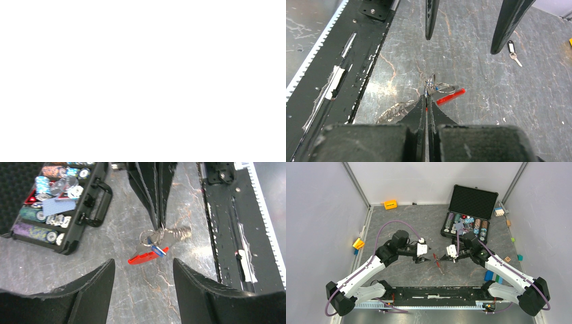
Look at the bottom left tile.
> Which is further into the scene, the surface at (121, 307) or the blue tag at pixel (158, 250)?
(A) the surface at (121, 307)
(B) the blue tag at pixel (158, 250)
(A) the surface at (121, 307)
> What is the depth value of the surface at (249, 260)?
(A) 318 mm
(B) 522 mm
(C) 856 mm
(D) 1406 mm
(A) 318 mm
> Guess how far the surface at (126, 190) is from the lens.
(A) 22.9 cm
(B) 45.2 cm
(B) 45.2 cm
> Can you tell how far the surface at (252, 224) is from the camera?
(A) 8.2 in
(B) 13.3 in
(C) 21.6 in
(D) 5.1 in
(B) 13.3 in
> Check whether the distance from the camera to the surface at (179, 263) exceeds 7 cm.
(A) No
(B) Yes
(B) Yes
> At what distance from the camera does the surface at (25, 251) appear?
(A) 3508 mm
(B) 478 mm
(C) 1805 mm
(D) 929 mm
(B) 478 mm
